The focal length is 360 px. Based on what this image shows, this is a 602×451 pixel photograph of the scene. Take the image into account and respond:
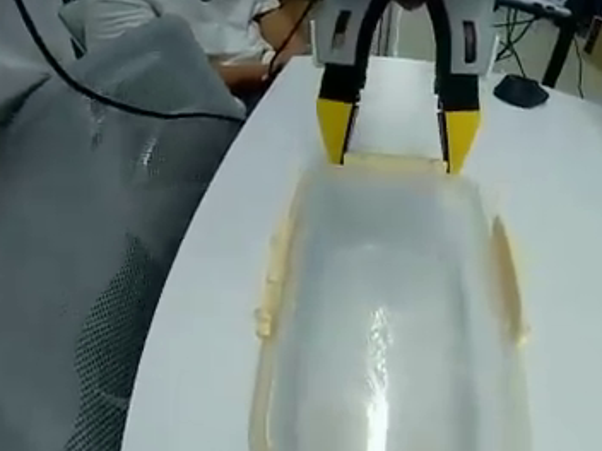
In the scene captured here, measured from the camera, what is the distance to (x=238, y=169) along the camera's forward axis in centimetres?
34.5

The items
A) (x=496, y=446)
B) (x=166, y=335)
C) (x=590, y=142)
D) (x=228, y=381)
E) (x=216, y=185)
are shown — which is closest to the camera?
(x=496, y=446)

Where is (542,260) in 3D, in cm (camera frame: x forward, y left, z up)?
(23.9, -19.0, -2.0)

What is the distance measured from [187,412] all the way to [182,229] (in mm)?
179

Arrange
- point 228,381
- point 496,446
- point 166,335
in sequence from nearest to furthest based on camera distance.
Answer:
point 496,446 < point 228,381 < point 166,335

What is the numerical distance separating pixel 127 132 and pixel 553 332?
0.379m

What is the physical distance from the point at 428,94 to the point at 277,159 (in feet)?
0.770

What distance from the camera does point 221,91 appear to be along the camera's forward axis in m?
0.410

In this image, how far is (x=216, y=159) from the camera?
386mm

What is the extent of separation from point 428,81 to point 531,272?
34.8 cm

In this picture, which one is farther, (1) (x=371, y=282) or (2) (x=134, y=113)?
(2) (x=134, y=113)

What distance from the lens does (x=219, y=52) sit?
2.416 feet

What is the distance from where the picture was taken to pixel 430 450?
0.471 feet

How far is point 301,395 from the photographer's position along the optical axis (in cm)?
17.4

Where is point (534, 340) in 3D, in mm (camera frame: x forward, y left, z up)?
(193, -153, -71)

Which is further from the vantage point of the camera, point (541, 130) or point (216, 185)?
point (541, 130)

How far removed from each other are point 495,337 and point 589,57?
5000 mm

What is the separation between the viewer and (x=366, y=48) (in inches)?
7.78

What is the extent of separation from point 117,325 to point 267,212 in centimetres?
14.9

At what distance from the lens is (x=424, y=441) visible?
14.7 cm

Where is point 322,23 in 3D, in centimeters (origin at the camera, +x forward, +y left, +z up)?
(19.3, -0.5, 12.3)

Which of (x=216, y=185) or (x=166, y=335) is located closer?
(x=166, y=335)

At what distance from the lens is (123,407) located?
21.5 centimetres
